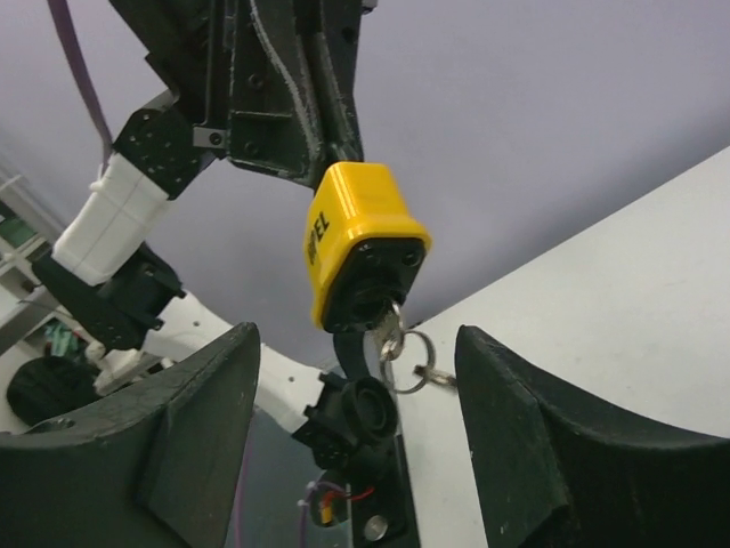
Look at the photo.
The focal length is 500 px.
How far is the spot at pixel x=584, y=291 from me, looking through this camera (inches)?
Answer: 26.0
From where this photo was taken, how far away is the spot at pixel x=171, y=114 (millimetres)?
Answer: 362
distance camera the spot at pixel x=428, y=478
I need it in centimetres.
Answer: 58.5
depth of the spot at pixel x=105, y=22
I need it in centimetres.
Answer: 60.7
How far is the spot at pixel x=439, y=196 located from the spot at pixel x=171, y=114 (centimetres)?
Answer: 48.0
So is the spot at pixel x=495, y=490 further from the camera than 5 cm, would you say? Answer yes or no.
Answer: yes
